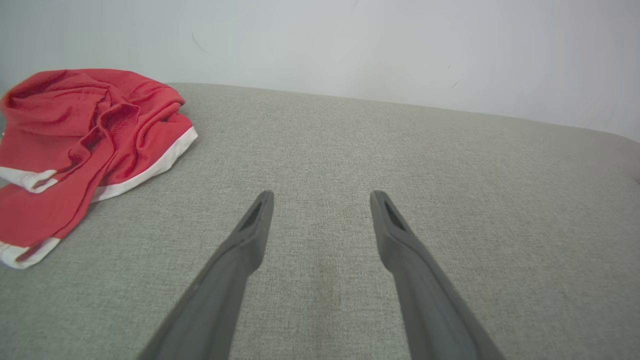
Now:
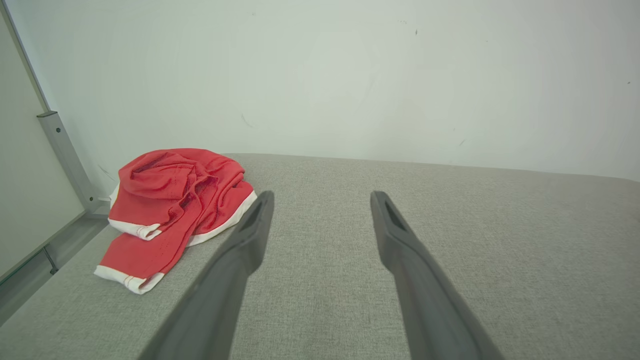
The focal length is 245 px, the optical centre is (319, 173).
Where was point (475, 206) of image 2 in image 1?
[472, 155]
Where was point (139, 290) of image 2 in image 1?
[17, 263]
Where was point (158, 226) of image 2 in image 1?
[53, 173]
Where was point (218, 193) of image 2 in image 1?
[138, 128]
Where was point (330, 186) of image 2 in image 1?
[300, 125]
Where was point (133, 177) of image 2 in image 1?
[13, 104]
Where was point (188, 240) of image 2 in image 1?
[95, 192]
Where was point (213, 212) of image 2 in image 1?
[130, 154]
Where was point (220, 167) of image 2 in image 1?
[150, 95]
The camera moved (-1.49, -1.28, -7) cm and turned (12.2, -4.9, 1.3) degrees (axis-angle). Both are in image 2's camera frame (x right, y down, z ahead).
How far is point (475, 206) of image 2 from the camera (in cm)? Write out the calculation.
Same point in image 1: (472, 155)
Lens distortion: small
Without the rotation = (472, 155) rotated by (-12.2, 4.9, -1.3) degrees = (504, 204)
Disparity in x = 504 - 475 = 29 px
Pixels from centre = 504 - 319 = 185 px
Depth = (focal length · move right - pixels from centre · move ahead) / disparity = (245 · (-1.49) - 185 · (-7)) / 29 = (-365.05 - (-1295)) / 29 = 929.95 / 29 = 32.1 cm
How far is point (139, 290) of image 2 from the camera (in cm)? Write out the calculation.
Same point in image 1: (17, 263)
Lens distortion: too large to triangulate
Depth ≈ 20.6 cm
